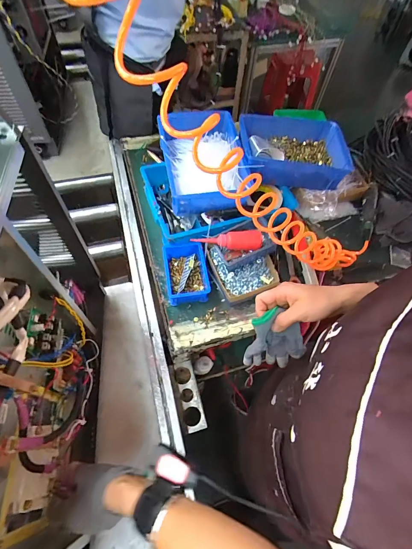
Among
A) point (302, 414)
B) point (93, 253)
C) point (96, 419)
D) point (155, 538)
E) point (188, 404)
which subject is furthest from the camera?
point (93, 253)

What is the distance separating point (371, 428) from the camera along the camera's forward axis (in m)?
0.188

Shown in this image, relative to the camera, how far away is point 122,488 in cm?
37.6

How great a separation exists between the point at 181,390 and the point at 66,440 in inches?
9.95

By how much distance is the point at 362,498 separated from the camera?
0.173 meters

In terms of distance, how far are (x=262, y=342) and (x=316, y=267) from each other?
345 millimetres

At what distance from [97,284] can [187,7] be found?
1.750 metres

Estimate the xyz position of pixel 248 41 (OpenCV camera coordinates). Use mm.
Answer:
(219, -1202, 1491)

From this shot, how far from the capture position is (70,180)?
0.942 metres

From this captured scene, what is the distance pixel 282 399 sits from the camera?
0.445m

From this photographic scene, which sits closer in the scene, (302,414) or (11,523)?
(302,414)

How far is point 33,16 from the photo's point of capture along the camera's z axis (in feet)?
3.165

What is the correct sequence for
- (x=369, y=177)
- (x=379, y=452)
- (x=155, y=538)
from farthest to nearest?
(x=369, y=177), (x=155, y=538), (x=379, y=452)

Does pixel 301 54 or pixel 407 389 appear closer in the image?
pixel 407 389

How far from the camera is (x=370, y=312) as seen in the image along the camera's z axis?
265 millimetres

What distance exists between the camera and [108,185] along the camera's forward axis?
39.45 inches

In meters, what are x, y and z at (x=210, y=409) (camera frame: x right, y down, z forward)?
(0.022, 0.614, 1.318)

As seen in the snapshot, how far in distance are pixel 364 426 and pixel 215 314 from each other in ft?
1.657

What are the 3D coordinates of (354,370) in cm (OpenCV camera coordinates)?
(11.6, 7.5, 22.6)

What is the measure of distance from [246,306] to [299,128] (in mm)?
565

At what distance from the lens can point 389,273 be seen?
2.479 ft

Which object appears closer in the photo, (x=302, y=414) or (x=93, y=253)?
(x=302, y=414)

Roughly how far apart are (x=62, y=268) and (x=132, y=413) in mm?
342
